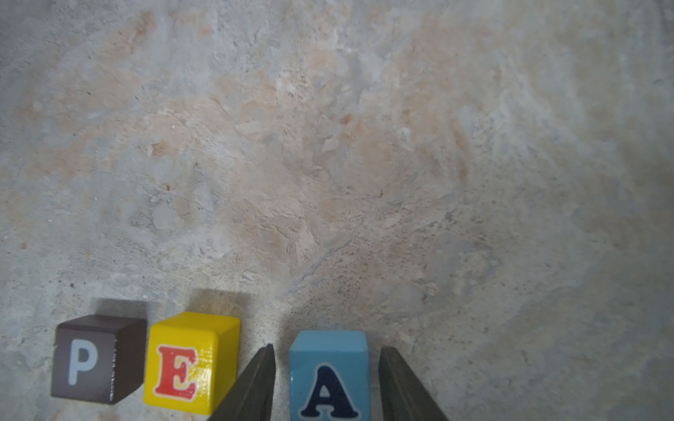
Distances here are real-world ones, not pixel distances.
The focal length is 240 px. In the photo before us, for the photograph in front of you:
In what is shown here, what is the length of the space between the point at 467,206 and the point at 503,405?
3.01 inches

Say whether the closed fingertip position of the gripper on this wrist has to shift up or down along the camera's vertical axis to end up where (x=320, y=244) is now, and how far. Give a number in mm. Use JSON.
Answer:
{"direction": "up", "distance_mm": 41}

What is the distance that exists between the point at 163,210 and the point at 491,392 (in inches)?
6.52

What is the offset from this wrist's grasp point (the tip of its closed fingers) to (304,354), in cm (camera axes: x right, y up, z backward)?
(-0.9, 0.6, 0.8)

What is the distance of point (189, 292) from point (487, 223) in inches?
5.47

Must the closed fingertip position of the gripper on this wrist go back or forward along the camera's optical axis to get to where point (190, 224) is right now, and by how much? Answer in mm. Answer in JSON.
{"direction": "forward", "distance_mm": 21}

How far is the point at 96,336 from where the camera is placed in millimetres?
102

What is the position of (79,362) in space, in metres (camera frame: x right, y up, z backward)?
(-0.108, -0.056, -0.102)

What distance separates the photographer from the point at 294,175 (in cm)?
11.1

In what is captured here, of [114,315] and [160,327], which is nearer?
[160,327]

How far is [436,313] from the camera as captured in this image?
3.94 inches

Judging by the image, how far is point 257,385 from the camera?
0.239 feet

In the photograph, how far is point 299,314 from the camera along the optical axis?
10.7 cm

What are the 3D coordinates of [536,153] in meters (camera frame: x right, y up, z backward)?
(0.088, 0.028, -0.099)

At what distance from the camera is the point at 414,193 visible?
104 millimetres

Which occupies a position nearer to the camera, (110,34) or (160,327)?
(160,327)

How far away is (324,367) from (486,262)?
77 millimetres

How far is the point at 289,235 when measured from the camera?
0.110 metres

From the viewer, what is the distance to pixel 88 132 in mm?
125

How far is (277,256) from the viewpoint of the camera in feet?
0.360

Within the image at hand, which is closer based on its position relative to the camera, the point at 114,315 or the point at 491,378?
the point at 491,378

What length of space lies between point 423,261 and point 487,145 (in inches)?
2.15

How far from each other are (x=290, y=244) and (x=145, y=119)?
98 mm

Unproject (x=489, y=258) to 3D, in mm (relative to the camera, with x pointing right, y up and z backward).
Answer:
(68, -14, -99)

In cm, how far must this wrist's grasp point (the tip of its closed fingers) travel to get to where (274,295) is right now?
3.4
